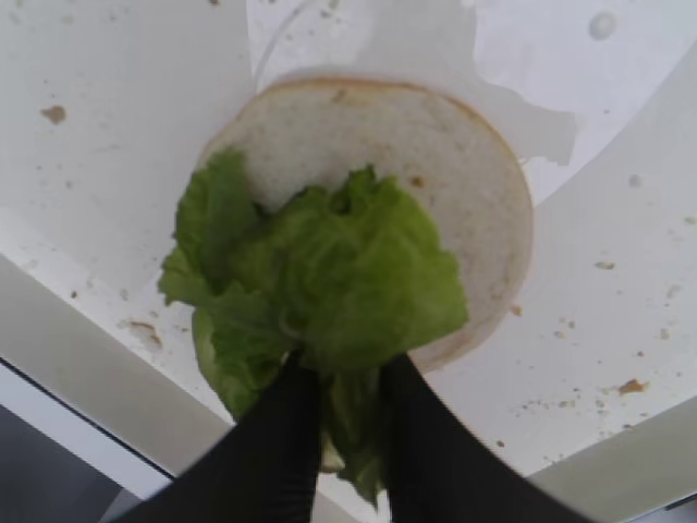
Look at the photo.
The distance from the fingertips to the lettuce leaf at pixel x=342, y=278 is 3.1 cm.
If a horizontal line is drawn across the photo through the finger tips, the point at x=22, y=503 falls below it.
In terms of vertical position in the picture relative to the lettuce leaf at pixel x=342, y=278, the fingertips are further down.
